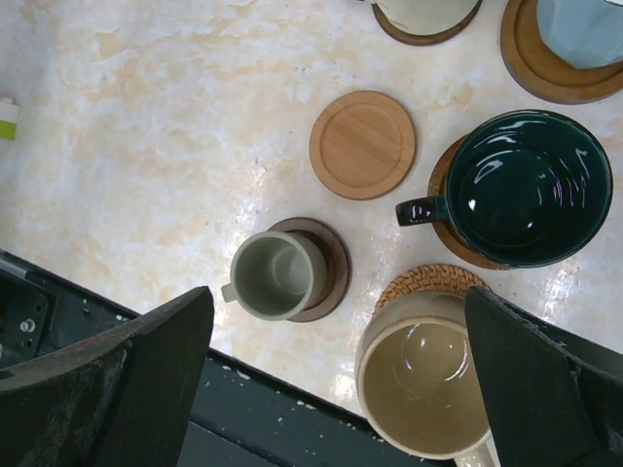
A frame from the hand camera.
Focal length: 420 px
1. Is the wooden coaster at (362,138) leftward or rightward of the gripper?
Pretty sure it's right.
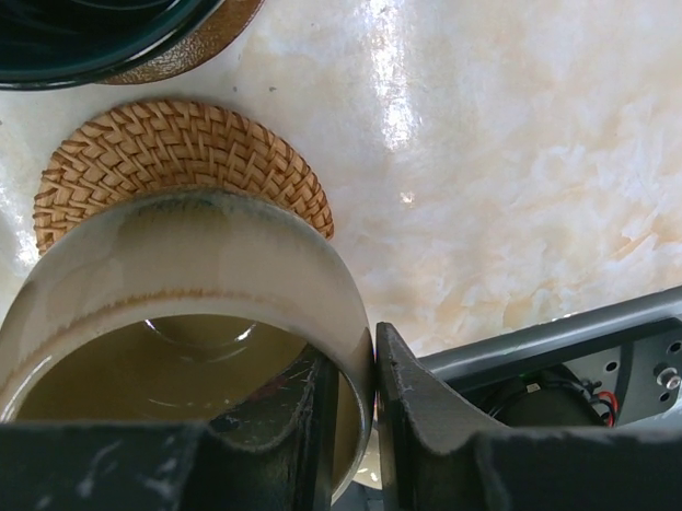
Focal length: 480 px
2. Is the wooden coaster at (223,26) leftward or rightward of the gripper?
Pretty sure it's left.
